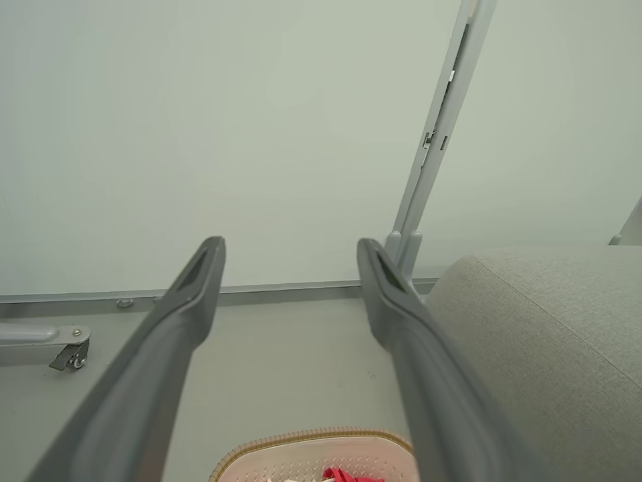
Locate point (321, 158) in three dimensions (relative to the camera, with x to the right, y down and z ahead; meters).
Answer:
(0.001, -0.176, 0.704)

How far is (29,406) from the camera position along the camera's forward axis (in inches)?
19.58

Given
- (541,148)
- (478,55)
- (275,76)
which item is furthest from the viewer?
(541,148)

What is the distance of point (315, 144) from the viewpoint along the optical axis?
2.248 ft

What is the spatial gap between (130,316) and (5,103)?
490 millimetres

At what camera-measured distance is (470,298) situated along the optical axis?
0.59 metres

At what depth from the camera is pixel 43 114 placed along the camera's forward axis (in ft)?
1.56

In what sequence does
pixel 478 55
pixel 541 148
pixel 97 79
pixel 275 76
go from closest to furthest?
pixel 97 79
pixel 275 76
pixel 478 55
pixel 541 148

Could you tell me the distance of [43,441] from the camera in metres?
0.46

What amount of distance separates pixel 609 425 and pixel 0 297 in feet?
3.29

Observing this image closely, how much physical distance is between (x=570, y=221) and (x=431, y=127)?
0.65 metres

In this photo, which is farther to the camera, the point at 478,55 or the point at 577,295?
the point at 478,55

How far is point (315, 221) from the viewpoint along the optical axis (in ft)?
2.54

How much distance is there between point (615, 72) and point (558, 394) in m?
0.86

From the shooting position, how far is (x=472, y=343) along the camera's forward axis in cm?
57.2

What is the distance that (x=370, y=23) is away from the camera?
60.5 centimetres

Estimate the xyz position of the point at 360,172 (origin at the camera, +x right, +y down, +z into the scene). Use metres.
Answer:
(0.089, -0.155, 0.756)

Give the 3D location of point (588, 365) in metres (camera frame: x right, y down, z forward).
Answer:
(0.330, 0.154, 0.437)

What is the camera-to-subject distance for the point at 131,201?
1.960 feet

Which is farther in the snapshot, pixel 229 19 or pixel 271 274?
pixel 271 274

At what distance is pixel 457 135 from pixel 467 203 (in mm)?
200

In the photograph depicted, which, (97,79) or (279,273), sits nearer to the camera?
(97,79)

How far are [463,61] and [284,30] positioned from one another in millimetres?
395
